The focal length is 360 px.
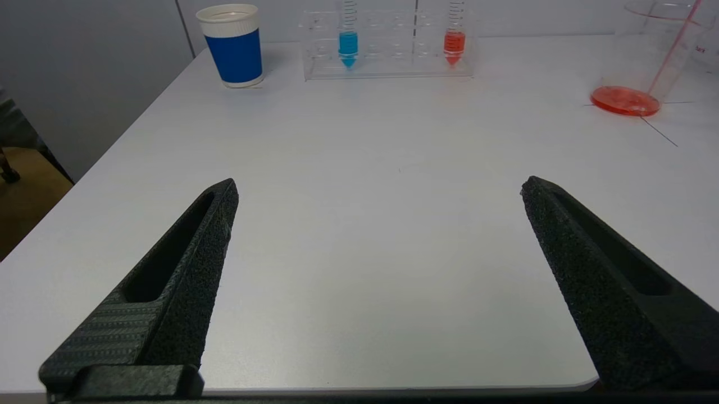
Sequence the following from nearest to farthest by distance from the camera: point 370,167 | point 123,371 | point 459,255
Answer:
point 123,371 < point 459,255 < point 370,167

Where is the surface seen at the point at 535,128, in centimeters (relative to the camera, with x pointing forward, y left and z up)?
(40.3, -20.1, 7.9)

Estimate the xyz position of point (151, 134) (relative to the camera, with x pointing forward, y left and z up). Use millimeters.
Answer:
(420, 238, 75)

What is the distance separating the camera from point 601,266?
8.3 cm

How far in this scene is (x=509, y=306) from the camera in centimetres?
24.1

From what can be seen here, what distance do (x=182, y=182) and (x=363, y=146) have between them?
185 mm

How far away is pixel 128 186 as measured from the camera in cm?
35.2

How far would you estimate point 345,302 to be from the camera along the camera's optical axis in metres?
0.25

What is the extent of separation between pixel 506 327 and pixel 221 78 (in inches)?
19.46

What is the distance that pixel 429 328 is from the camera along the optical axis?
0.761 ft

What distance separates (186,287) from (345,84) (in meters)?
0.46

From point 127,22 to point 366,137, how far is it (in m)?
0.55

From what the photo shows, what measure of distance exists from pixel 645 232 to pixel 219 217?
12.80 inches

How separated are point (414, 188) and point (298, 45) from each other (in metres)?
0.43

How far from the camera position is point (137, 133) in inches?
16.66

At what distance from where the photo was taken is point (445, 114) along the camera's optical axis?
0.43m

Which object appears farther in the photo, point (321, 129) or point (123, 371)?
point (321, 129)

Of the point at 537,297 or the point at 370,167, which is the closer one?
the point at 537,297

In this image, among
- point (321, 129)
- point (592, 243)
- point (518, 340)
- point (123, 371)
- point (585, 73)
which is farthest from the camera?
point (585, 73)

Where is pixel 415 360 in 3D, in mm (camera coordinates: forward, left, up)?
(217, -36, -97)

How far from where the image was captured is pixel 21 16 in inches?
25.67

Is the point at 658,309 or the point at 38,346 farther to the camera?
the point at 38,346

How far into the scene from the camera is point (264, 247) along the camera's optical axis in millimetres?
287
